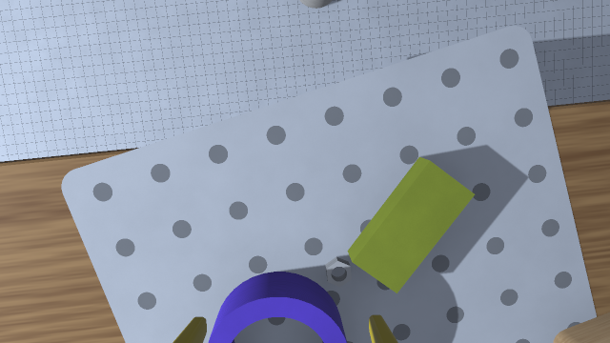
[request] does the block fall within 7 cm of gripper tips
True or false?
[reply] false
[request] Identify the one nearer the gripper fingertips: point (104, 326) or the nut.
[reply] nut
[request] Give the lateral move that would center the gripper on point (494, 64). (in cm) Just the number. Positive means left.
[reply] -15.3
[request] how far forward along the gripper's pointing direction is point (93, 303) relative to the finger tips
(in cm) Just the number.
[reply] 16.0
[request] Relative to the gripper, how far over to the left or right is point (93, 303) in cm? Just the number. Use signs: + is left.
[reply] 16.6
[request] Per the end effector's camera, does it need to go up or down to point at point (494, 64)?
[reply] up
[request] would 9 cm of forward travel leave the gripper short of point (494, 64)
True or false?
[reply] true
